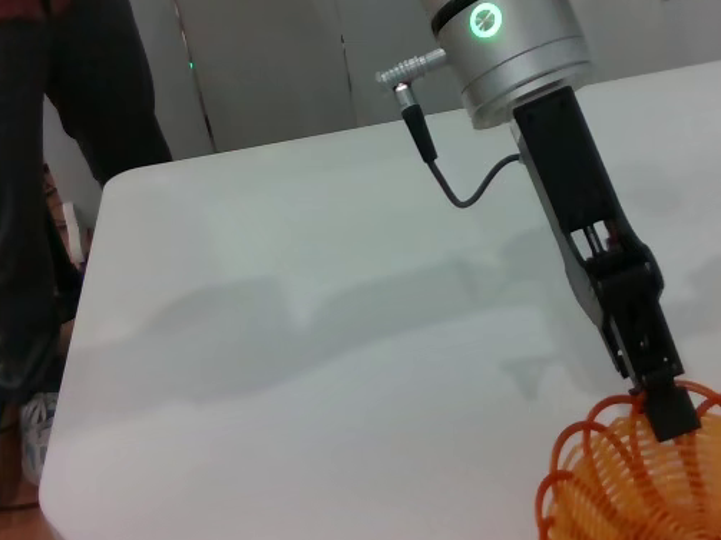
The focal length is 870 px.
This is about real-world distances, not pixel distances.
How far off is the point at [105, 431] from the point at [693, 156]? Roughly is fine. Answer: 483 millimeters
Estimate how far from the lens the point at [105, 431] is. Roughly is fine. Answer: 490 millimeters, roughly.
depth from camera for the point at [359, 285]
Roughly is fine. Answer: I'd estimate 581 millimeters.
The point at [303, 30] is how far from the camera? Roughly is fine. Answer: I'd say 1804 millimeters.
Camera-to-point at [69, 377] range? Roughly is fine. Answer: About 537 millimeters from the camera.
distance from camera to the point at [708, 36]? Roughly is fine. Answer: It's roughly 978 millimeters from the lens.
Depth estimate for the point at [693, 156], please. Roughly is fine. Answer: Roughly 682 millimeters.
Need depth of the point at [503, 272] from the camera. Roughly is fine. Answer: Somewhere near 573 millimeters.
